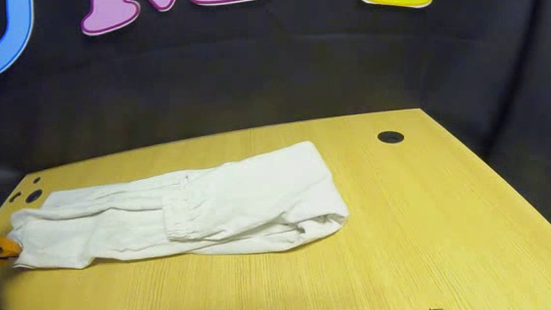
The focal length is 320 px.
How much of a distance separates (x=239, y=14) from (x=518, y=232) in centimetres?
61.9

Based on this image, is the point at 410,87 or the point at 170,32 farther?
the point at 410,87

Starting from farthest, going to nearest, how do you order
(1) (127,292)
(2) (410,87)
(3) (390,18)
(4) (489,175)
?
(2) (410,87)
(3) (390,18)
(4) (489,175)
(1) (127,292)

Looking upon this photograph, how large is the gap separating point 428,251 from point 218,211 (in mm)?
288

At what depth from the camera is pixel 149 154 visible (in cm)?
70.2

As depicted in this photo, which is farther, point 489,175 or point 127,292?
point 489,175

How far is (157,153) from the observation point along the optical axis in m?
0.701

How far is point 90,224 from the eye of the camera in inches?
19.42

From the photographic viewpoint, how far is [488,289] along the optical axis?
0.269m

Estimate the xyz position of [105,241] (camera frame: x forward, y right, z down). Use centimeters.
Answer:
(45.1, -29.3, 14.9)

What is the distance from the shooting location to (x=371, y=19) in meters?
0.561

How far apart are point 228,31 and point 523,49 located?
695 millimetres

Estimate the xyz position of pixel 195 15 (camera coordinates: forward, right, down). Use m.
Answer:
(0.510, -0.159, -0.288)

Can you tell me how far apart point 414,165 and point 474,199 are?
13.8cm

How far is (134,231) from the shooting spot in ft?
1.526

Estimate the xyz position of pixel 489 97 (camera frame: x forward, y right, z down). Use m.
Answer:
(0.659, 0.540, -0.187)

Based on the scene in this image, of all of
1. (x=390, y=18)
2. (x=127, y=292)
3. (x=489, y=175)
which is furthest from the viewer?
(x=390, y=18)

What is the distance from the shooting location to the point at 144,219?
49.0 cm

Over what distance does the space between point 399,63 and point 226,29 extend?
1.272 feet

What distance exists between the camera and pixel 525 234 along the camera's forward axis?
1.063ft

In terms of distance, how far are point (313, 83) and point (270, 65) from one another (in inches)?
4.34

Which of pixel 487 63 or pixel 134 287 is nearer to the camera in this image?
pixel 134 287

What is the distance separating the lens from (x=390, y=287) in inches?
12.27
